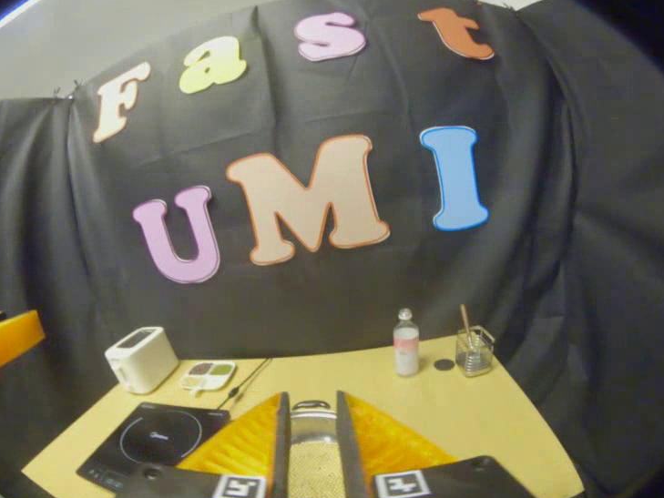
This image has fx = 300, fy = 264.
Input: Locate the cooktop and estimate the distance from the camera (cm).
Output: (150, 442), 37.2 cm
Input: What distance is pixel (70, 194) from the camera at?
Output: roughly 64.4 cm
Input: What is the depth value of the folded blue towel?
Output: not found
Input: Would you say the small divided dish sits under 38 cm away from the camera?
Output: no
